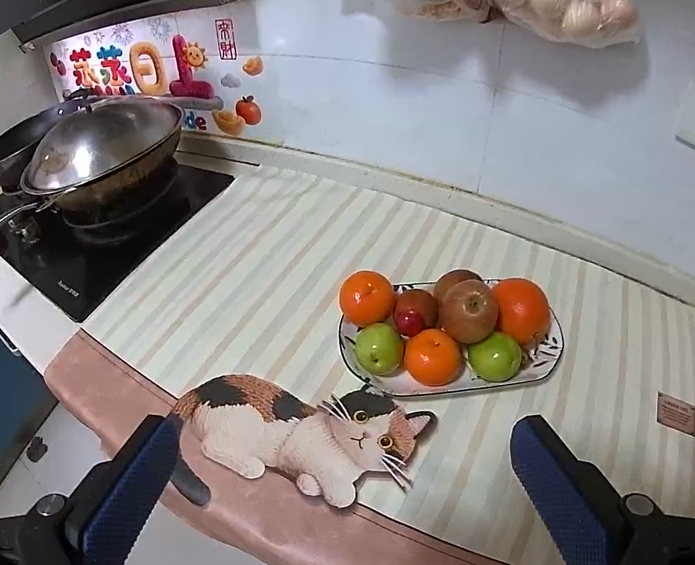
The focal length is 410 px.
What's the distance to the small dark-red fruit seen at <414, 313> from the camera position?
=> approximately 440 millimeters
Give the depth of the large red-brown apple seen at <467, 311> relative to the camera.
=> approximately 394 millimeters
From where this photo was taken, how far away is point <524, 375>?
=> approximately 432 millimeters
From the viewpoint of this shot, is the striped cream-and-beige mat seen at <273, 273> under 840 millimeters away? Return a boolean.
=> true
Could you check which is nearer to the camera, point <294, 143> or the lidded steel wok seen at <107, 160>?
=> the lidded steel wok seen at <107, 160>
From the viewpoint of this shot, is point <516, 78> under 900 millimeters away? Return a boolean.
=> true
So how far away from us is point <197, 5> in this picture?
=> approximately 491 millimeters
